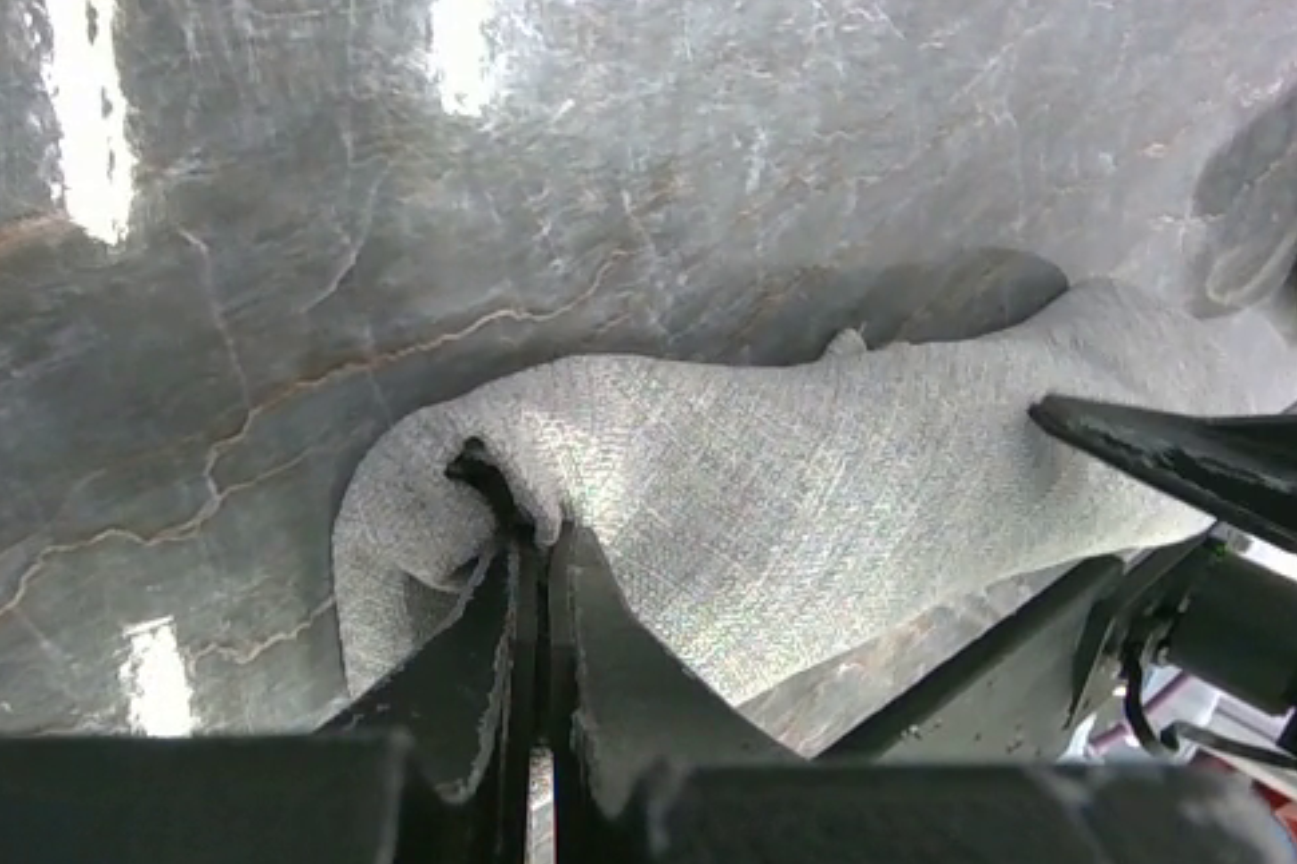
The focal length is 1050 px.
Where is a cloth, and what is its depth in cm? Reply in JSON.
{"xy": [776, 514], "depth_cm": 17.0}
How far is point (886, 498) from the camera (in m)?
0.183
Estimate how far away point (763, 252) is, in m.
0.190
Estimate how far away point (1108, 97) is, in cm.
26.0
